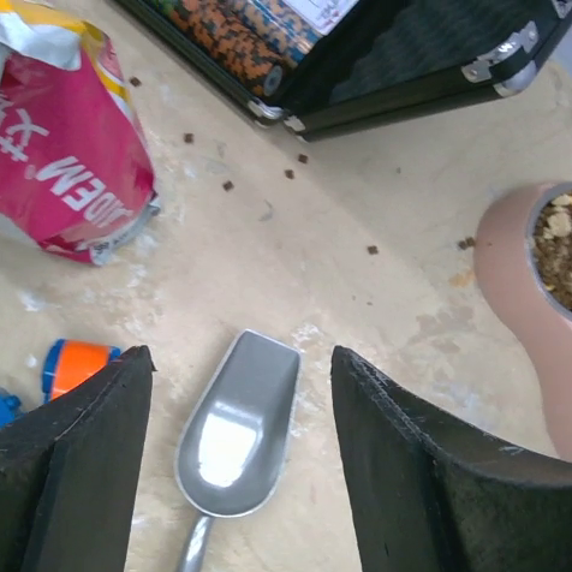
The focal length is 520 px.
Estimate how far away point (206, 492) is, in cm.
40.5
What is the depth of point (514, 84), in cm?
27.2
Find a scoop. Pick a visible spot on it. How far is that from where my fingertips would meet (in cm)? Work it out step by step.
Where the fingertips would meet: at (238, 388), depth ≈ 14.8 cm
Scoop: at (233, 441), depth ≈ 42.7 cm
Ahead = object depth - fingertip depth = 42.7 - 14.8 = 27.9 cm
Right of the fingertips ≈ -0.8 cm
Down from the fingertips ≈ 9.3 cm
Total distance = sqrt(ahead^2 + right^2 + down^2) = sqrt(27.9^2 + (-0.8)^2 + 9.3^2) = 29.4 cm
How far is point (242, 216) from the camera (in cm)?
45.7
